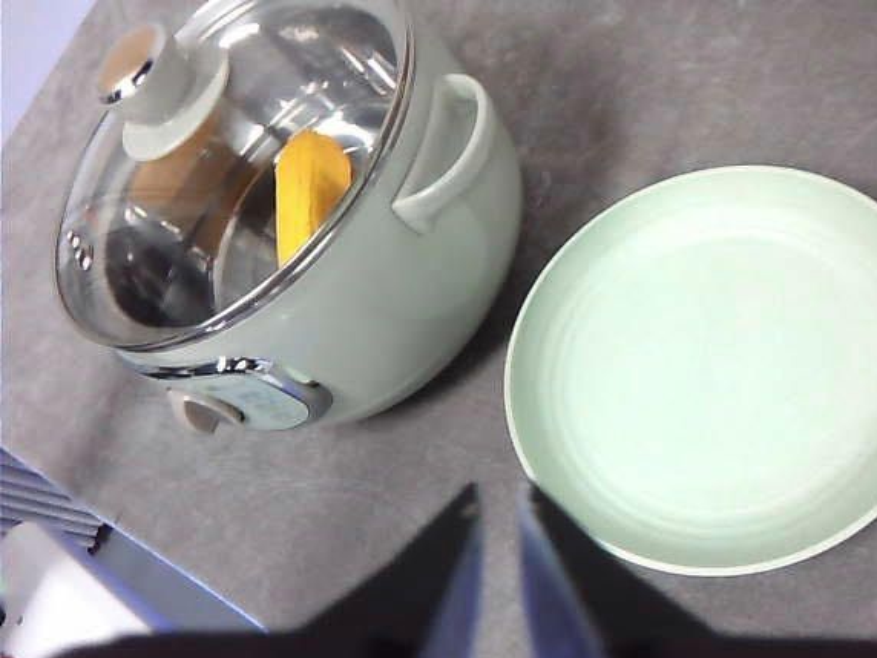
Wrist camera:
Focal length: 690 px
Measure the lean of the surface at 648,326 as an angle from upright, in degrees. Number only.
89
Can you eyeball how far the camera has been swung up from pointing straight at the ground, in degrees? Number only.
41
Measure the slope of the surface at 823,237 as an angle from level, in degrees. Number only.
34
